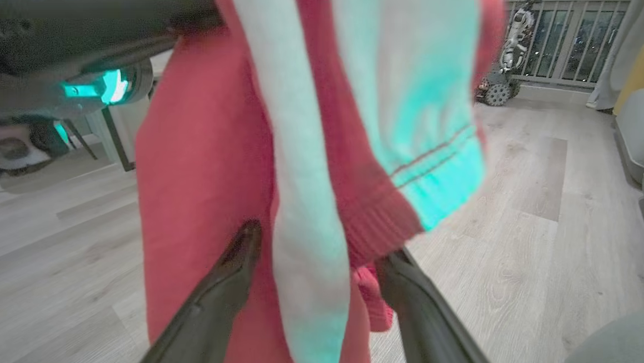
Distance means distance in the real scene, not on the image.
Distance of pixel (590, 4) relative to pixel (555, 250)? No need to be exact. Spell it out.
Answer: Three hundred twenty centimetres.
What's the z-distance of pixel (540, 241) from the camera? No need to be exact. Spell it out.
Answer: Ninety-seven centimetres.
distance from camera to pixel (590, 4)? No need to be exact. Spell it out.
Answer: Two hundred sixty-seven centimetres.
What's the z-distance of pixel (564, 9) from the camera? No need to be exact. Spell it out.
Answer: Two hundred seventy-nine centimetres.
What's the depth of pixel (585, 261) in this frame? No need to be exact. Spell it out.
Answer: Eighty-nine centimetres.
